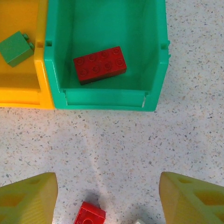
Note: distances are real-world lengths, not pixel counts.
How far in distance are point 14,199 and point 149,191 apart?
0.198m

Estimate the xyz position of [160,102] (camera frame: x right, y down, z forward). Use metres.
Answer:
(0.066, -0.013, 0.251)

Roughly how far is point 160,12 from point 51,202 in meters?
0.194

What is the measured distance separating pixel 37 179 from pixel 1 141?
20.0cm

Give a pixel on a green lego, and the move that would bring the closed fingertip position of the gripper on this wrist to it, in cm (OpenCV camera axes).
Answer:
(15, 48), offset (-12.9, -12.2, 14.8)

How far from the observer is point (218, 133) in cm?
24.5

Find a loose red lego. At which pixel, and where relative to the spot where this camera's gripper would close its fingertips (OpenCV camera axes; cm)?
(89, 215), offset (-2.4, 8.5, 11.6)

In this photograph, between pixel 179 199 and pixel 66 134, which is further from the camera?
pixel 66 134

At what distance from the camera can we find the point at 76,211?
229mm

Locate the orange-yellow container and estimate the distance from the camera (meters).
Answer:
(2,95), 0.211 meters

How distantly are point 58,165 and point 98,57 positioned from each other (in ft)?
0.492

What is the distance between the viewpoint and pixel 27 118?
247 millimetres

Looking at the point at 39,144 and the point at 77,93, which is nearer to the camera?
the point at 77,93

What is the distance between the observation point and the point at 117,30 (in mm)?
263

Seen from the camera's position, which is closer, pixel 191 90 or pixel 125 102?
pixel 125 102

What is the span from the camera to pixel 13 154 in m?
0.239

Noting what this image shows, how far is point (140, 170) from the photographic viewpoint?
0.779 feet

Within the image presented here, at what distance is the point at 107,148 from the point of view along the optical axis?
0.241m

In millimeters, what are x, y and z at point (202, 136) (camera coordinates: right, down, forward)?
(119, 33, 245)

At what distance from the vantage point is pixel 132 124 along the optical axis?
0.247 m
